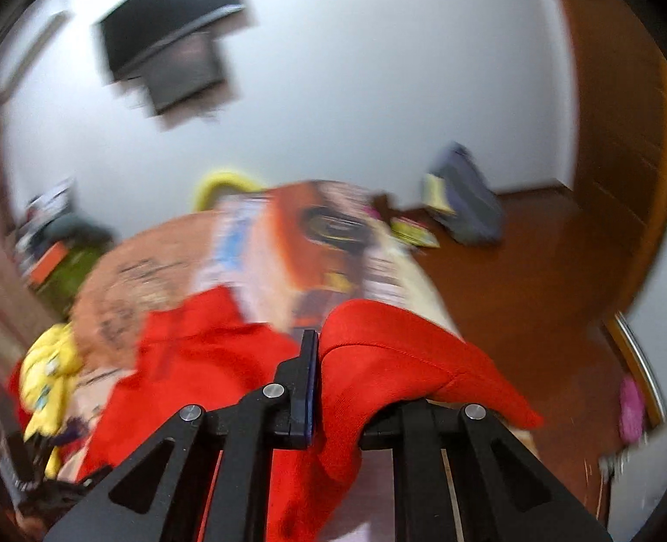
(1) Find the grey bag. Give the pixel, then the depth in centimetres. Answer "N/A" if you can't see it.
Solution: <466, 199>, 106.3 cm
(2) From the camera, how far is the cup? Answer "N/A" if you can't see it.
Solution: N/A
